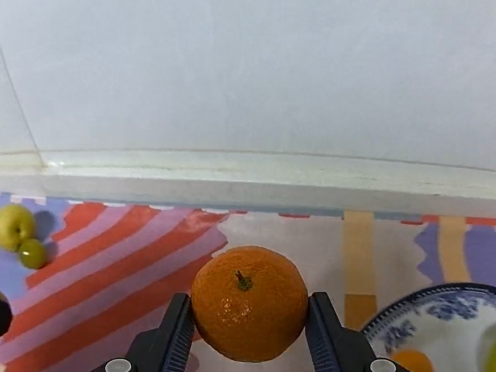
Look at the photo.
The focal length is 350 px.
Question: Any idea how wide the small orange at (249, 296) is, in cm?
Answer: 3.6 centimeters.

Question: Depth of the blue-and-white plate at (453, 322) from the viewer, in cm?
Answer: 21.1 centimeters.

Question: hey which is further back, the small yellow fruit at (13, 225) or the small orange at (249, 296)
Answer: The small yellow fruit.

